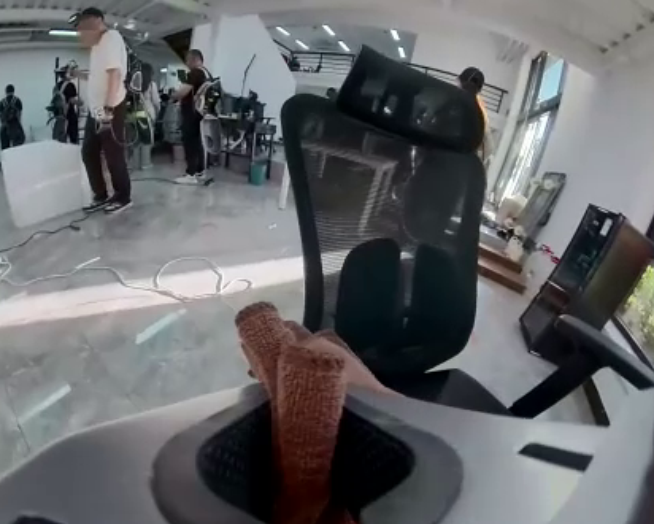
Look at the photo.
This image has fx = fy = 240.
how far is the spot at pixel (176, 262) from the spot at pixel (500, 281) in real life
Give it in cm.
Close to 301.6cm.
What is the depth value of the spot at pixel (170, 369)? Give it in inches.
Depth: 30.3in.
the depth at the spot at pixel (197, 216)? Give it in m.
Around 2.002m.
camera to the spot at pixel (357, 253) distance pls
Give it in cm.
Maybe 43.2cm.
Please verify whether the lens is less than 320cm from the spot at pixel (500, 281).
Yes.
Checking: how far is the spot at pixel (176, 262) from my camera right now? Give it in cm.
Its depth is about 135.4cm.
